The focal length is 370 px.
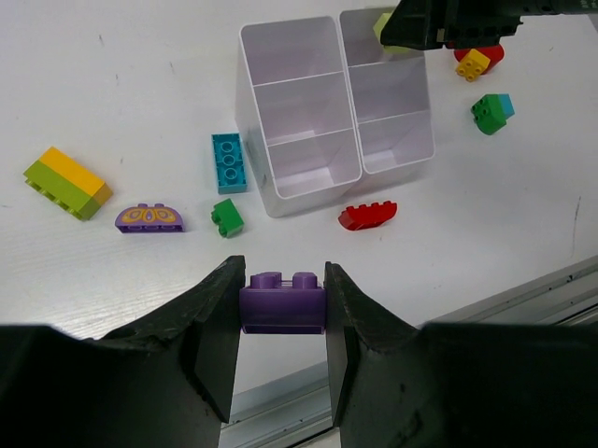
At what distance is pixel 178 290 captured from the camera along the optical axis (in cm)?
37.7

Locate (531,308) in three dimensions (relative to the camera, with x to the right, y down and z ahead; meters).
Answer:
(0.300, 0.105, 0.469)

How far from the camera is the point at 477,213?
48.4 centimetres

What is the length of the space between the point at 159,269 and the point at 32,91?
242mm

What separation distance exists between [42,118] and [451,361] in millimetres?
479

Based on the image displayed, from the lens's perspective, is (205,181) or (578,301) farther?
(578,301)

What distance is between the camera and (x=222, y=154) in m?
0.411

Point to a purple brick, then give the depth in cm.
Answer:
(282, 302), 13.4 cm

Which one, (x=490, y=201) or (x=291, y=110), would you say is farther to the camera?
(x=490, y=201)

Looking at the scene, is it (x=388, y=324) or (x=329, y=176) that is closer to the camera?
(x=388, y=324)

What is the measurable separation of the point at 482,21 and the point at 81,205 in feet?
1.248

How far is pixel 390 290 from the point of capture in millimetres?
428

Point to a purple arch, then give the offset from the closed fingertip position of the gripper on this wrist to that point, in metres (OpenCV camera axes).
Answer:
(149, 218), offset (-0.140, -0.025, 0.209)

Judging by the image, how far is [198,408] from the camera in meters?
0.080

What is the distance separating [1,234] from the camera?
1.160 ft

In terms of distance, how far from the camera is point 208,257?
39.2 cm

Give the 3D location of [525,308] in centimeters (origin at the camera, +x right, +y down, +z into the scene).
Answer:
(29.1, 10.4, 46.7)

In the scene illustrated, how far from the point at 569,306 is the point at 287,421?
0.399 metres

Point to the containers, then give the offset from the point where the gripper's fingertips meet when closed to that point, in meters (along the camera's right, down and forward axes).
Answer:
(252, 122), offset (-0.039, -0.118, 0.206)

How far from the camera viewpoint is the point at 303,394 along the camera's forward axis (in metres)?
0.381

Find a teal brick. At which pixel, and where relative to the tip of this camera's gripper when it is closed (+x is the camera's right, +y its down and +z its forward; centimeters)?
(226, 162), offset (-7.6, -9.0, 26.6)
